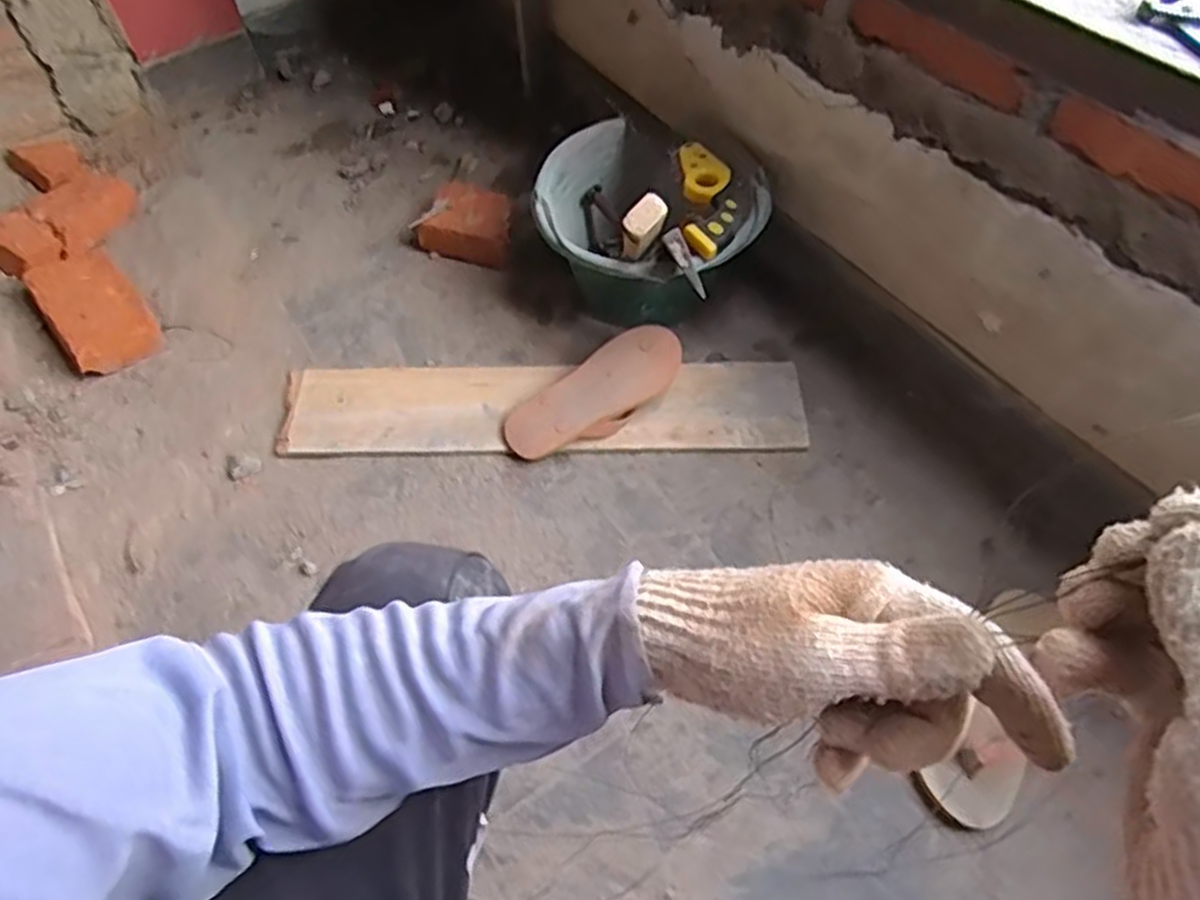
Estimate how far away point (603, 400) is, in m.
0.898
